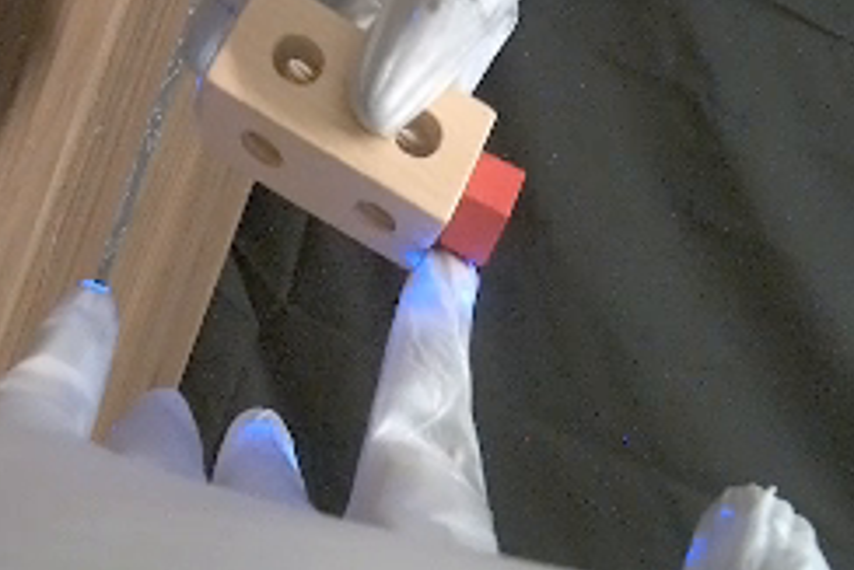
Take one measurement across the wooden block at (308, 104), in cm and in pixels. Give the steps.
Real span ≈ 6.2 cm
Edge pixels: (222, 51), (460, 198)
Apparent span = √((460 - 222)² + (198 - 51)²) = 280 px
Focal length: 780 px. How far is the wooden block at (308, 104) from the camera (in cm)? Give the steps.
Depth = focal length · real span / apparent span = 780 · 6.2 / 280 = 17.3 cm
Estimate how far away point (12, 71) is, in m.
0.274
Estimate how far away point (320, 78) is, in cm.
17.7
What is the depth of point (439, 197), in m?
0.177
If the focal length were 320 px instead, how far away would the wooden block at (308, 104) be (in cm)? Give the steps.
Depth = focal length · real span / apparent span = 320 · 6.2 / 280 = 7.1 cm
